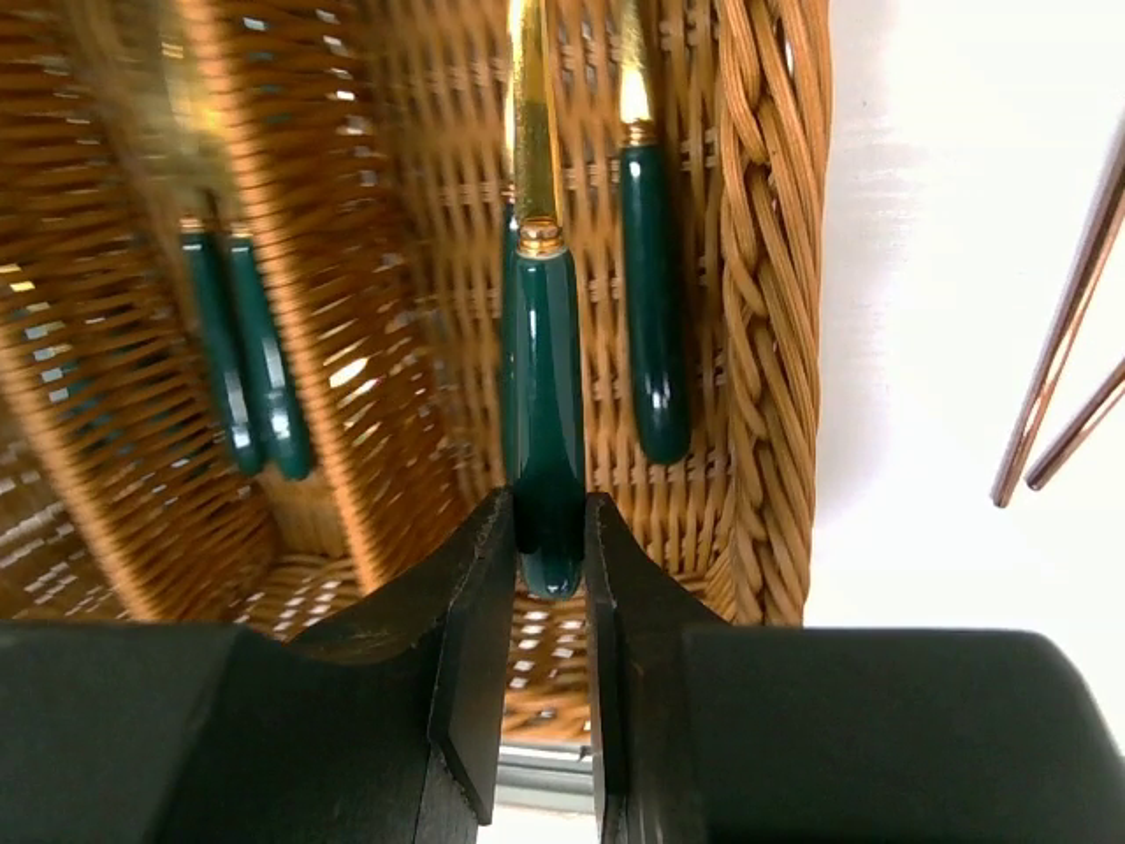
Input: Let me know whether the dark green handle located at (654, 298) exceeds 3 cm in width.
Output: No.
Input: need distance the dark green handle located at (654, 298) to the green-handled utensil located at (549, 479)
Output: 6.1 cm.
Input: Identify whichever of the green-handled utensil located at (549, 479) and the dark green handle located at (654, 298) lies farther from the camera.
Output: The dark green handle.
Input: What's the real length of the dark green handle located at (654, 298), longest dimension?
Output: 8.1 cm.
